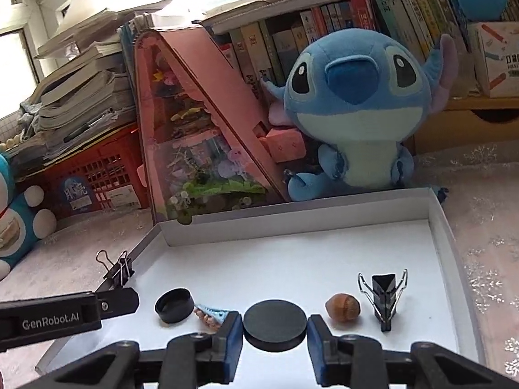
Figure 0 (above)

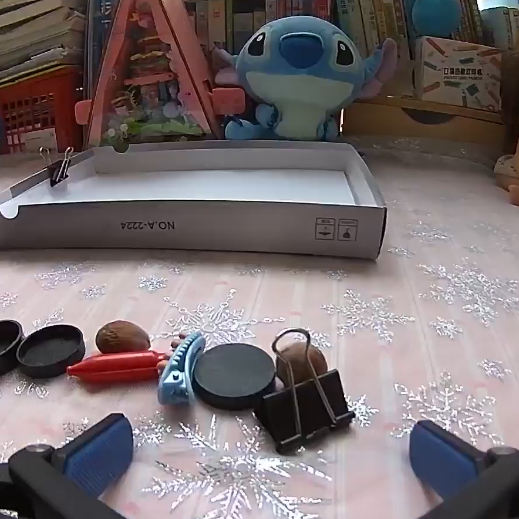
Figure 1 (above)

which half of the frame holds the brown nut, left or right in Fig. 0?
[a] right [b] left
a
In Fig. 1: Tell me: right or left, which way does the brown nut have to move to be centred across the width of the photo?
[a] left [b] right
b
